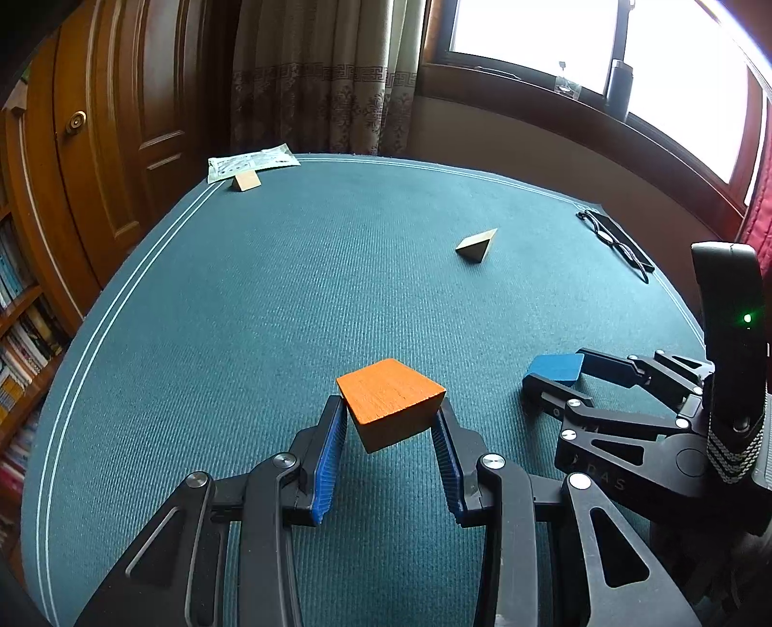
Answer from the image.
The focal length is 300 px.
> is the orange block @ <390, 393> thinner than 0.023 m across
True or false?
false
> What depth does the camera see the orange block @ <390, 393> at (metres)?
0.107 m
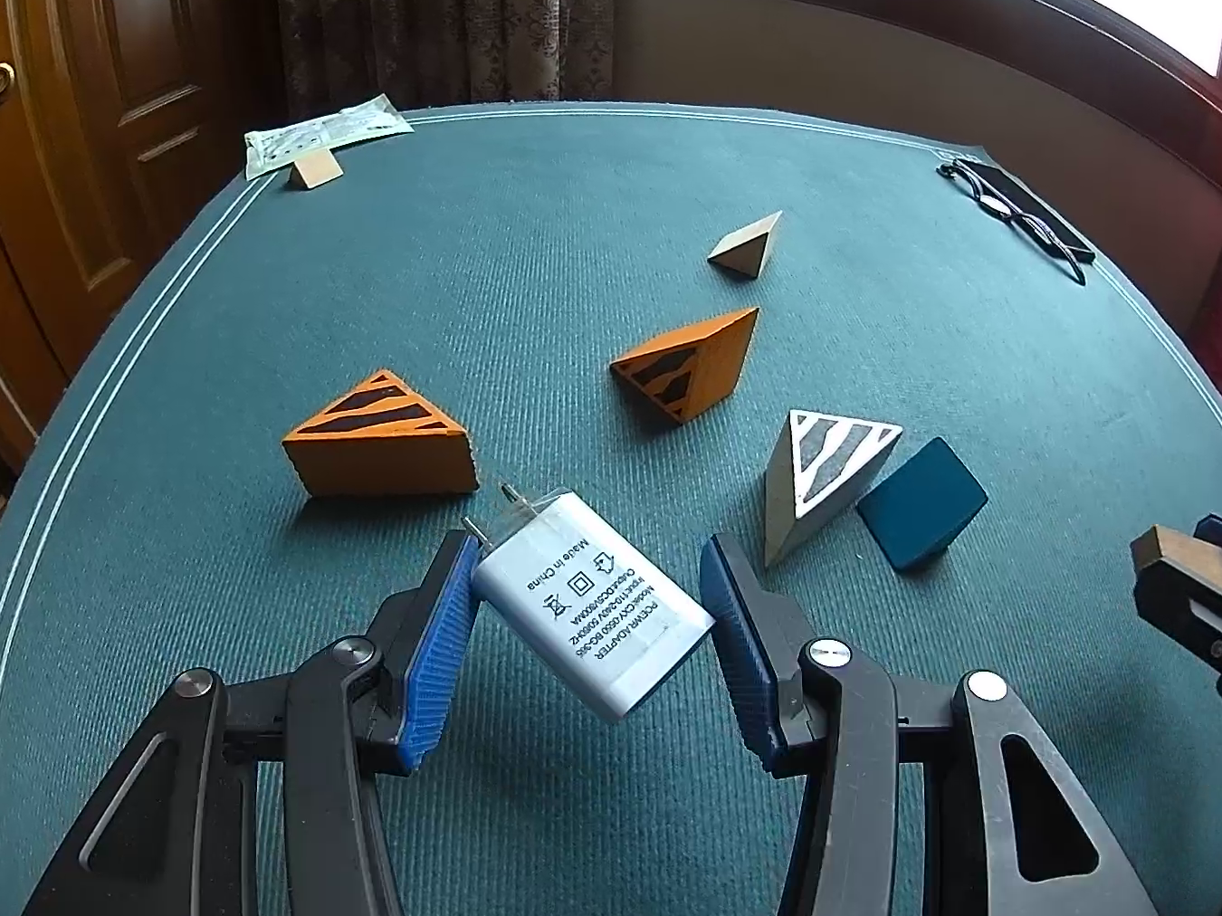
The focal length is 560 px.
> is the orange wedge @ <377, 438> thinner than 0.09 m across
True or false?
true
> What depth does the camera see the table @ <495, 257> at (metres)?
0.272 m
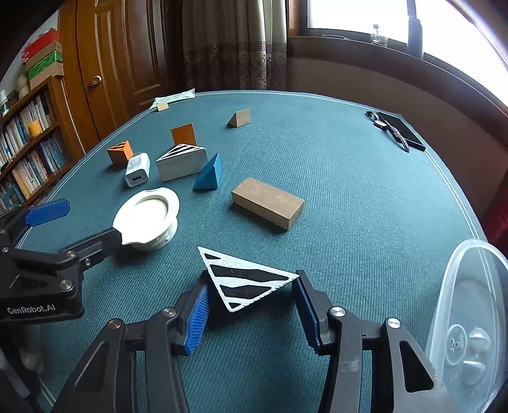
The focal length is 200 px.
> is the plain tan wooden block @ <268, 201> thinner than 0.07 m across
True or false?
true
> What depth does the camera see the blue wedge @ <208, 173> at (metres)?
0.180 m
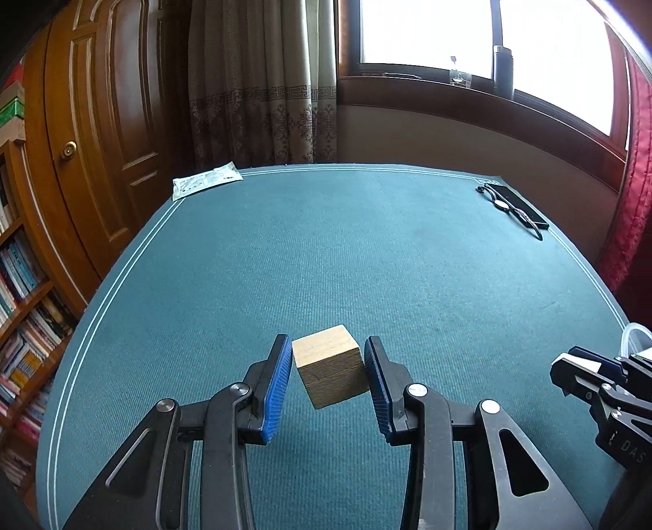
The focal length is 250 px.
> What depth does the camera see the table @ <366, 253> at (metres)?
0.273 m
